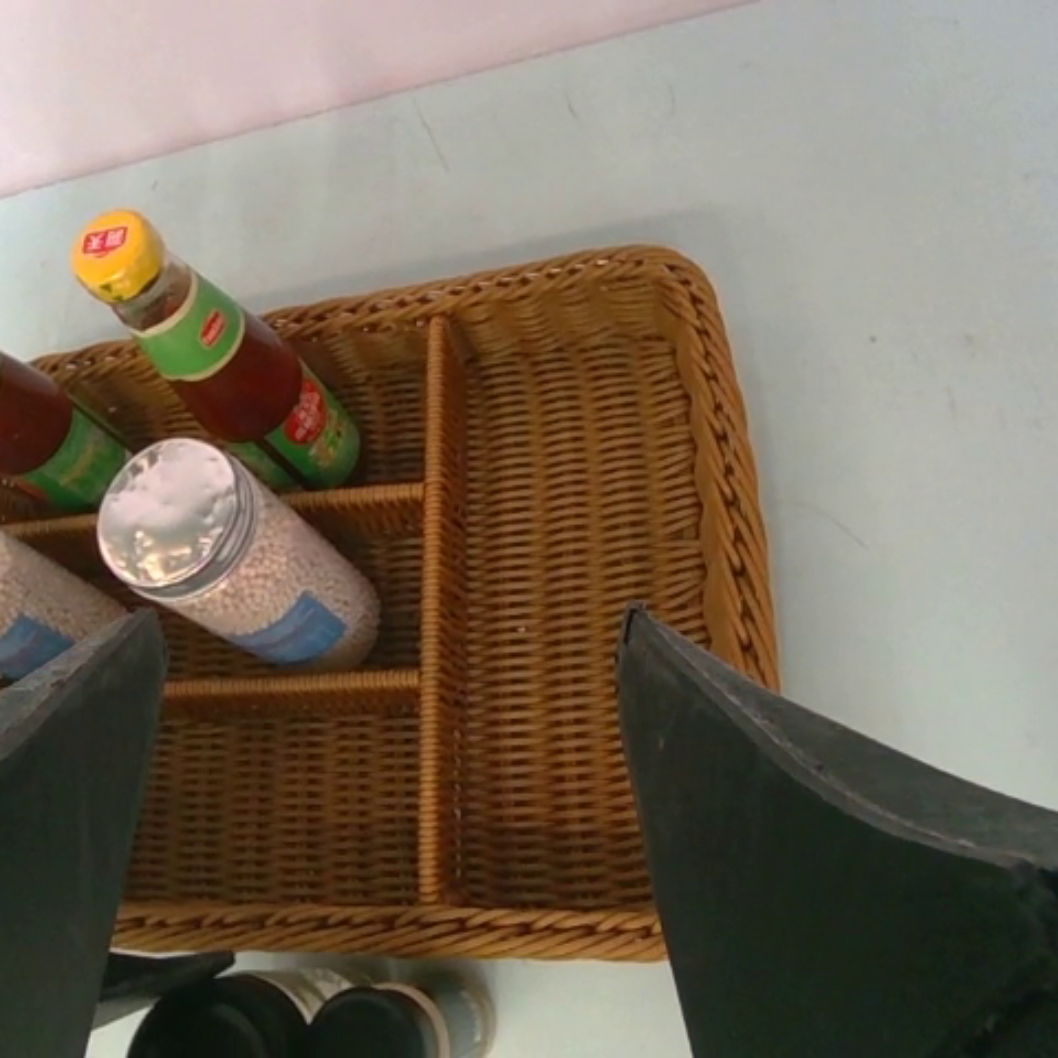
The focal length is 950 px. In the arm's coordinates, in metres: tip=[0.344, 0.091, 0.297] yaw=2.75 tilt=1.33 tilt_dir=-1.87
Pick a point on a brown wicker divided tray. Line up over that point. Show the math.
Brown wicker divided tray: pixel (391, 803)
Spot straight below the gripper: (624, 831)
Offset right in the image: about -0.101 m
Offset up in the image: about 0.016 m
Image right, in the arm's axes = (cos(yaw), sin(yaw)) = (cos(2.75), sin(2.75)) = (-0.924, 0.382)
Image up, in the arm's axes = (-sin(yaw), cos(yaw)) = (-0.382, -0.924)
Move = offset right * image right + offset up * image up = -0.101 * (-0.924, 0.382) + 0.016 * (-0.382, -0.924) = (0.087, -0.053) m
Goal = tip + move = (0.344, 0.091) + (0.087, -0.053) = (0.431, 0.038) m
Length of the move = sqrt(0.087^2 + (-0.053)^2) = 0.102 m
Lined up already (within 0.02 m)? 0.102 >= 0.02, so no
